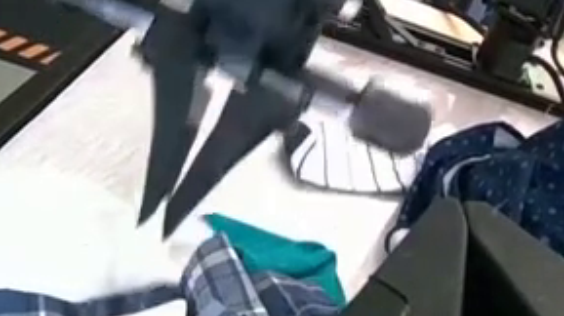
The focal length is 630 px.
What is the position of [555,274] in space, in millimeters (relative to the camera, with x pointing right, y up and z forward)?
(33, -14, 73)

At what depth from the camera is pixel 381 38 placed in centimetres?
68.3

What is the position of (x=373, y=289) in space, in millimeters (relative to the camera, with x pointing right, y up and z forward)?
(11, -15, 72)

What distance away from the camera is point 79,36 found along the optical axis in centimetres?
58.5

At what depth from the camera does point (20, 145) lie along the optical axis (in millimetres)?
460

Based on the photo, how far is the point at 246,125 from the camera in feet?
0.94

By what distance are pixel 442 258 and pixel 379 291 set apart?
0.042 feet

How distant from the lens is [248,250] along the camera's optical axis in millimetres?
379

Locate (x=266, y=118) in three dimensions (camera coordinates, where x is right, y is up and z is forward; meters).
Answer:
(-0.006, 0.018, 0.283)

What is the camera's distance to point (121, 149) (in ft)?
1.57

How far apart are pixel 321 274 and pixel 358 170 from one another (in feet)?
0.49

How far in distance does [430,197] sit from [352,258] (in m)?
0.07

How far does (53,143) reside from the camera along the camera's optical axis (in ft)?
1.54

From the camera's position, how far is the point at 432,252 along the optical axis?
8.1 cm

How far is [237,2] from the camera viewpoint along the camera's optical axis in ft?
0.80

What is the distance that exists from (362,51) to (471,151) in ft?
0.85

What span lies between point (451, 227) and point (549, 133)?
0.34m
